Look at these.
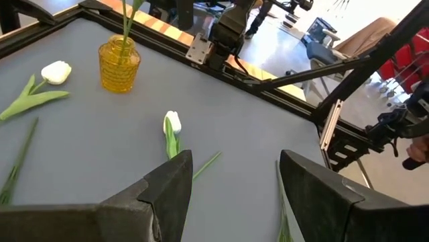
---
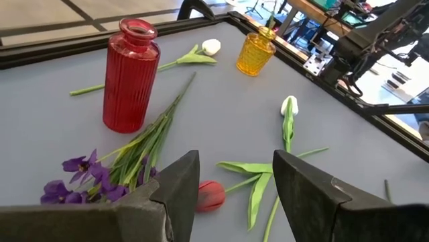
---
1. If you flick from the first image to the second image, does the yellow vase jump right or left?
right
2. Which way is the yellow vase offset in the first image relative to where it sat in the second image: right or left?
left
